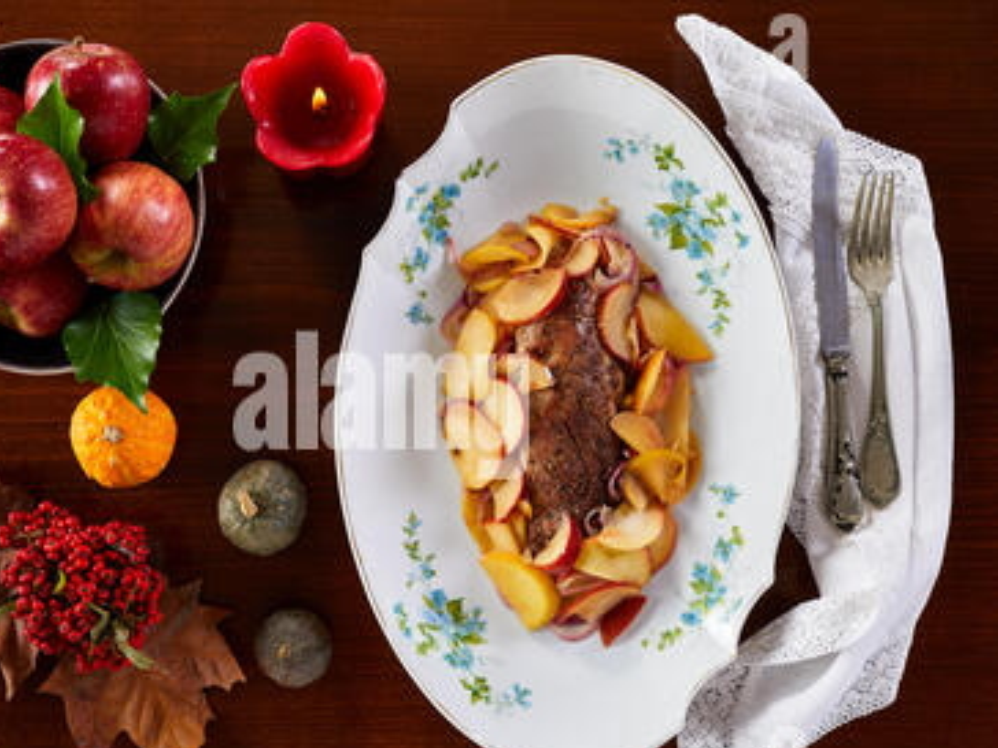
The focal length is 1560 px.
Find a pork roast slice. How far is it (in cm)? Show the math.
Position in the image: (571, 415)
Edges: (536, 552), (577, 280)
Size in the image = sqrt((577 - 536)^2 + (552 - 280)^2) = 275 px
Physical size: about 16.7 cm
Distance = focal length * physical size / size in the image = 1560 * 16.7 / 275 = 94.7 cm
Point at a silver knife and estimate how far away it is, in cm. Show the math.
Position in the image: (834, 343)
Edges: (823, 138), (843, 530)
Size in the image = sqrt((843 - 823)^2 + (530 - 138)^2) = 393 px
Physical size: about 23.9 cm
Distance = focal length * physical size / size in the image = 1560 * 23.9 / 393 = 94.9 cm
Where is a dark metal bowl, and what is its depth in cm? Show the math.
Position in the image: (6, 338)
Edges: (1, 45), (69, 371)
Size in the image = sqrt((69 - 1)^2 + (371 - 45)^2) = 333 px
Physical size: about 18.8 cm
Distance = focal length * physical size / size in the image = 1560 * 18.8 / 333 = 88.1 cm
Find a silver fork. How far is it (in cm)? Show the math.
Position in the image: (875, 286)
Edges: (870, 173), (881, 505)
Size in the image = sqrt((881 - 870)^2 + (505 - 173)^2) = 332 px
Physical size: about 20.2 cm
Distance = focal length * physical size / size in the image = 1560 * 20.2 / 332 = 94.9 cm
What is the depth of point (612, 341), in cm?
95.0
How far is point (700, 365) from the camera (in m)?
0.97
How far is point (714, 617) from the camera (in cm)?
95.5
